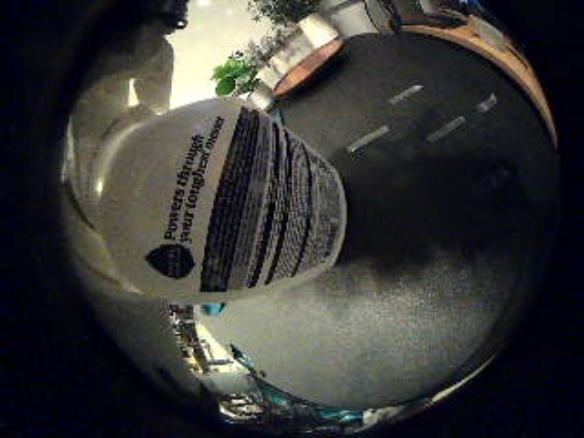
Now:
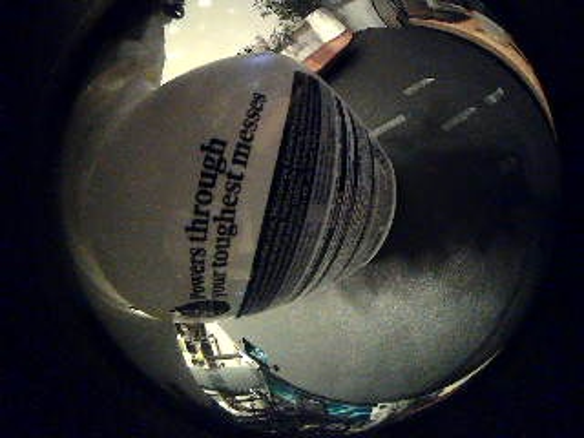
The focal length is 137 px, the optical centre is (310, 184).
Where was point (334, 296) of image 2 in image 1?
[316, 307]
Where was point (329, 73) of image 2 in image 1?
[318, 79]
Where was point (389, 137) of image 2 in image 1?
[372, 148]
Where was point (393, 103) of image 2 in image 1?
[378, 112]
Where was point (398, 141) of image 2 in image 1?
[382, 152]
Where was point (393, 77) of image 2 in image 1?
[380, 85]
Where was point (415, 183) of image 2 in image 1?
[397, 196]
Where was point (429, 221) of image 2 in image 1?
[411, 236]
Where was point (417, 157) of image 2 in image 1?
[400, 170]
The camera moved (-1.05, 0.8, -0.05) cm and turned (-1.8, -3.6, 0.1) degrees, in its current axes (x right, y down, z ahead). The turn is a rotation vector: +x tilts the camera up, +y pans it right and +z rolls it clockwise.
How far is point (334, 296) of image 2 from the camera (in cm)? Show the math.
In image 1: (316, 307)
Lens distortion: too large to triangulate
Depth ≈ 10.7 cm
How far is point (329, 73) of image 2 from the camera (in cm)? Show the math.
In image 1: (318, 79)
Lens distortion: too large to triangulate
Depth ≈ 29.7 cm
